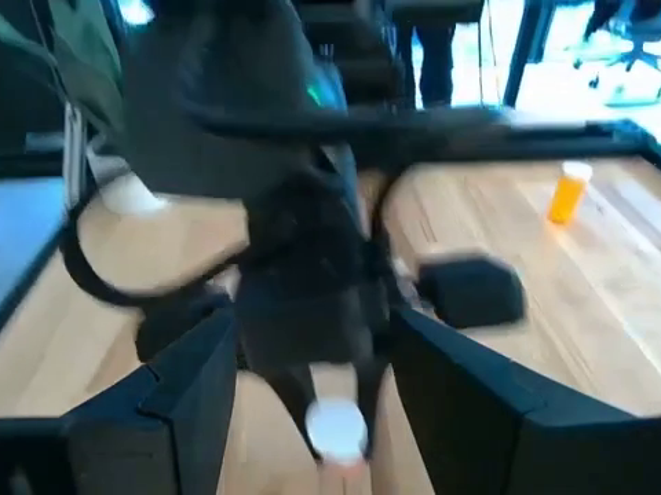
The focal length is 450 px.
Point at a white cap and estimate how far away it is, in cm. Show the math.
Location: (333, 418)
Endpoints: (336, 398), (336, 462)
Apparent size = 462 - 398 = 64 px
True size ~ 2.8 cm
Distance from the camera = focal length * true size / apparent size = 450 * 2.8 / 64 = 19.7 cm
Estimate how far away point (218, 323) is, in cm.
9.3
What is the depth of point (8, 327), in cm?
40.1
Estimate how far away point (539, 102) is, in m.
2.828
